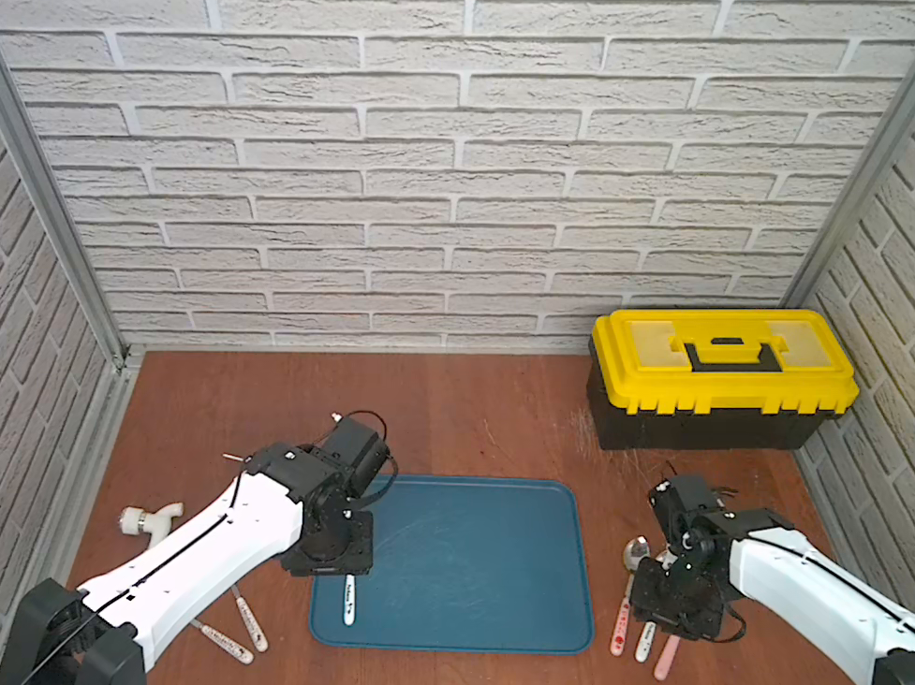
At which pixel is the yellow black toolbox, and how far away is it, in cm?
(663, 378), 97.2 cm
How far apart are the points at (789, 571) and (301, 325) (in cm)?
88.9
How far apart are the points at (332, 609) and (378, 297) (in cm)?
54.1
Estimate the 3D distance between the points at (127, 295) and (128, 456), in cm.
28.6
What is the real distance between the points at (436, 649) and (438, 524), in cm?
18.5
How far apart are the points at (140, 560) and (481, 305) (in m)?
0.825
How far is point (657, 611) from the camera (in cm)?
78.5
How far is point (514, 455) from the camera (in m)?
1.088
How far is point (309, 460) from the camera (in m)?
0.623
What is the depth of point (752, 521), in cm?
64.3
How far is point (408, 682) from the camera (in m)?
0.870
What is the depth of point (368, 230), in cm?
107.2
